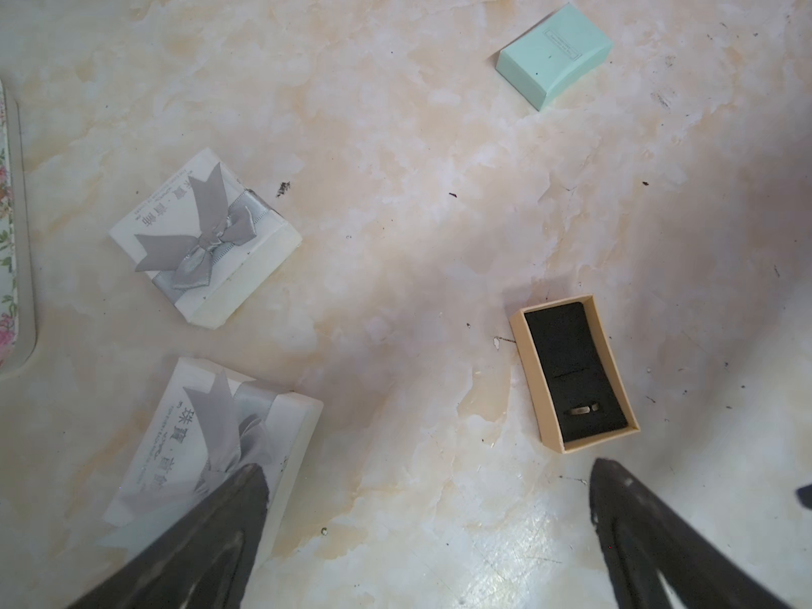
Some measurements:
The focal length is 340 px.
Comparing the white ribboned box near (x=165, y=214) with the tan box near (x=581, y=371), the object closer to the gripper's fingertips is the tan box.
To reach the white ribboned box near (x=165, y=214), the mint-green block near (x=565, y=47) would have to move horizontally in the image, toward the left.
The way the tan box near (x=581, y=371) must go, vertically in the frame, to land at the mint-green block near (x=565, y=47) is up.
